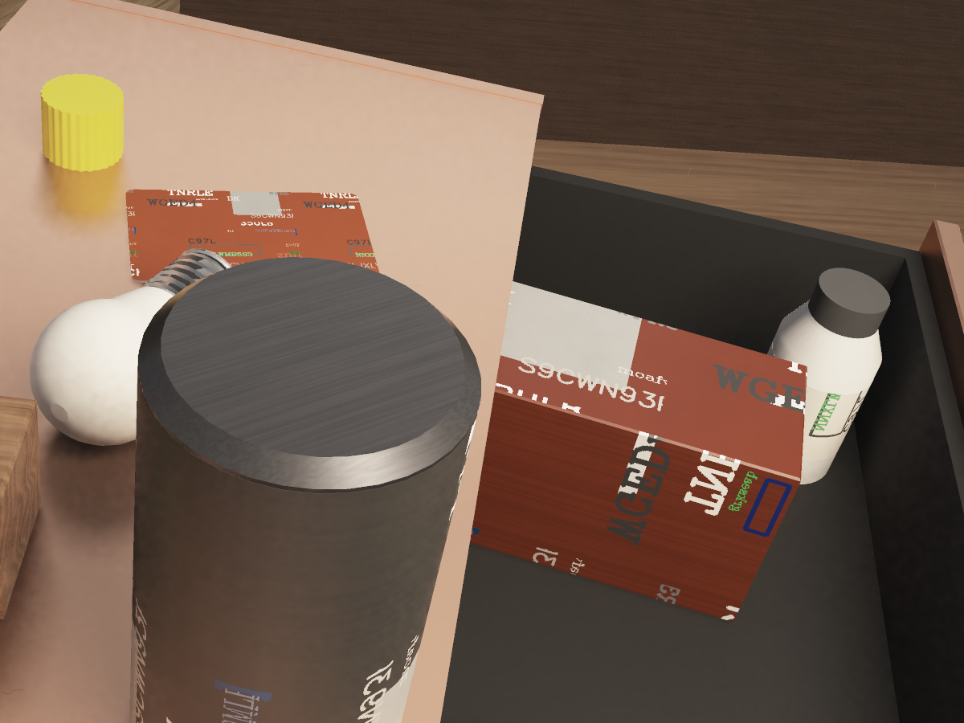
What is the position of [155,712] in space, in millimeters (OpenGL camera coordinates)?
(-72, -77, -294)

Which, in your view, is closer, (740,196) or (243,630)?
(243,630)

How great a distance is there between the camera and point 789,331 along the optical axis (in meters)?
0.558

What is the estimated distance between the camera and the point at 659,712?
48.3 cm

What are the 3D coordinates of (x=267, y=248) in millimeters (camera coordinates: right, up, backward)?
(-76, 40, -478)

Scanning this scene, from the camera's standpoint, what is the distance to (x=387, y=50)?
9.538 ft

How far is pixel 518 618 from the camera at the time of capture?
503mm

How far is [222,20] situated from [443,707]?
8.560 feet

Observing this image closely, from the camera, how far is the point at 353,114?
0.559m

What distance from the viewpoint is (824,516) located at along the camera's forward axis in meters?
0.576

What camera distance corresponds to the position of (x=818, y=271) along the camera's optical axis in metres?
0.617

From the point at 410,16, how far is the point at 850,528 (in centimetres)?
263.7

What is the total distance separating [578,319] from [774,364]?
77mm

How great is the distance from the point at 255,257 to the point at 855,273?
0.250 m

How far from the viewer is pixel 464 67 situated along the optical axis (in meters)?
2.911

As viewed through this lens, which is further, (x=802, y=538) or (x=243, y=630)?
(x=802, y=538)

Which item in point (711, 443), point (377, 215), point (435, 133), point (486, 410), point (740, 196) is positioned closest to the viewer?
point (486, 410)
